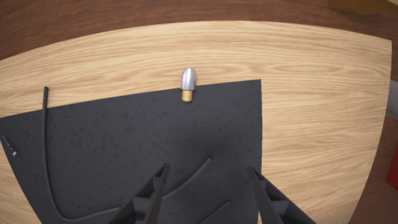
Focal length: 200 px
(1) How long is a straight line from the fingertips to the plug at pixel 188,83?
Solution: Around 10.0 cm to the plug at pixel 188,83.
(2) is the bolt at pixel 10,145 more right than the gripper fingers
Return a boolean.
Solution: false
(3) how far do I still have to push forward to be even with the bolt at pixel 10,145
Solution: The bolt at pixel 10,145 is 8.7 cm ahead.
